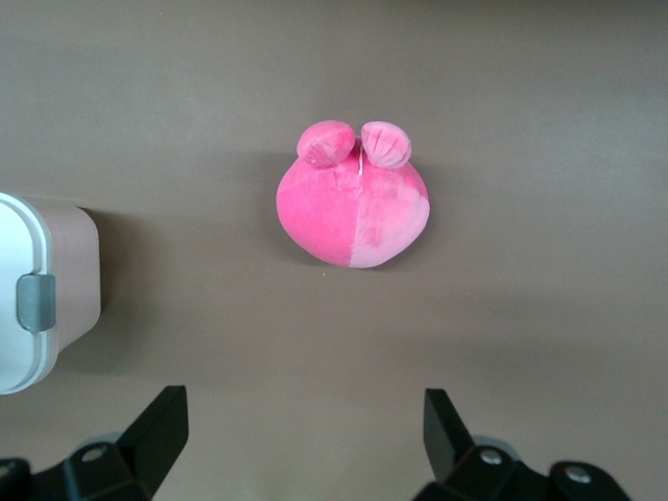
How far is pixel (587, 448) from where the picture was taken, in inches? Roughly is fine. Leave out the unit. 24
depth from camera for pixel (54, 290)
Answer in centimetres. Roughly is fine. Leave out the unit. 45
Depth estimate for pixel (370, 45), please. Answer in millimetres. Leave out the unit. 536
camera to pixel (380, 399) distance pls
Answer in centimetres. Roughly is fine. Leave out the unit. 62
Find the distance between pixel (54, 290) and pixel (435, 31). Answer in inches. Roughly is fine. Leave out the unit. 22
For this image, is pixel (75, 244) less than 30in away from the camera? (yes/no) Yes
